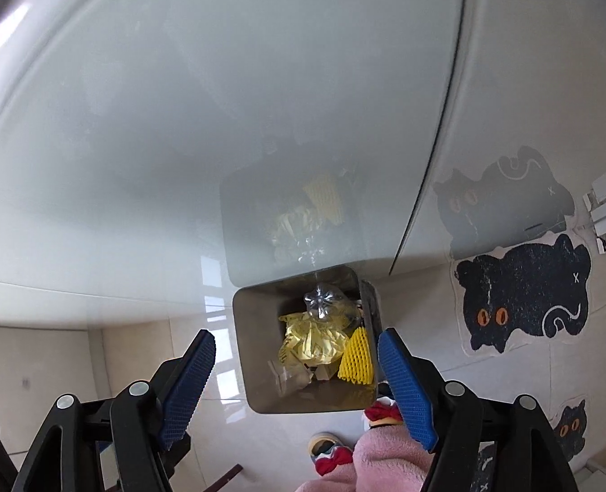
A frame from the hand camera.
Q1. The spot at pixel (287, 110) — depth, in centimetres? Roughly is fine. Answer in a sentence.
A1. The spot at pixel (287, 110) appears at a camera distance of 9 cm.

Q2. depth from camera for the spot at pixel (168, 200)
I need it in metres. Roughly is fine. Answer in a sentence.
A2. In this image, the depth of the spot at pixel (168, 200) is roughly 0.13 m.

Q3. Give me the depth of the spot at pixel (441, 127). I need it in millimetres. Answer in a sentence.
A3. In camera coordinates, the spot at pixel (441, 127) has a depth of 104 mm.

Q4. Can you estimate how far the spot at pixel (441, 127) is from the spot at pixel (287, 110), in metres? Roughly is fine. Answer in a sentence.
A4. The actual distance between the spot at pixel (287, 110) and the spot at pixel (441, 127) is close to 0.07 m.

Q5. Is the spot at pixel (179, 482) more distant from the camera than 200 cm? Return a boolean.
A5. False

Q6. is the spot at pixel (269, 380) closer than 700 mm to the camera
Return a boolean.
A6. True

